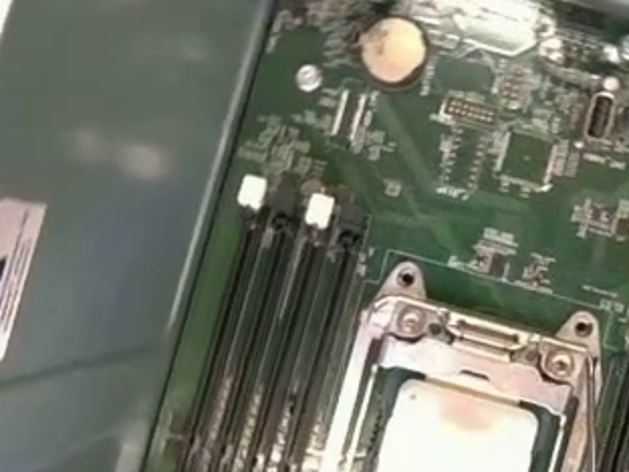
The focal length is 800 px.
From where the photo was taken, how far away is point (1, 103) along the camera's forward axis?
0.422 feet

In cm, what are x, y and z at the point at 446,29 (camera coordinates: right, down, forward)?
(4.1, -6.5, 24.7)

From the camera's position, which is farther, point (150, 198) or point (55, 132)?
point (150, 198)

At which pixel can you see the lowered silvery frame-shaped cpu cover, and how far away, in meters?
(470, 339), 0.236 meters

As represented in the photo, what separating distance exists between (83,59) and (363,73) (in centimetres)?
11.7

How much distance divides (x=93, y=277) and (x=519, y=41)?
0.145 m

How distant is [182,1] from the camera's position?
0.610 ft

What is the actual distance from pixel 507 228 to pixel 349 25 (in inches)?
3.17

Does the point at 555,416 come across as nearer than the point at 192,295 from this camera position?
Yes

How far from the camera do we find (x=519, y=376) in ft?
0.762

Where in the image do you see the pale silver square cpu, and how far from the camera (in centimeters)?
(454, 450), 23.3 centimeters

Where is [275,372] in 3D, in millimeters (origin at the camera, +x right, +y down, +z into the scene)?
(-11, 41, 246)

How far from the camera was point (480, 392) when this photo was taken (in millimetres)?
234

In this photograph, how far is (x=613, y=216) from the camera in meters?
0.237

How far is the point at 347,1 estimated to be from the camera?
25.2 cm

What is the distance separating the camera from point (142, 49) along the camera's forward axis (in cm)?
17.3

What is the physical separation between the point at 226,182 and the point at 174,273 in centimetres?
3.4

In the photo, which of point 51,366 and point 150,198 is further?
point 150,198

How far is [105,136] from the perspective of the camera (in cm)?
16.9
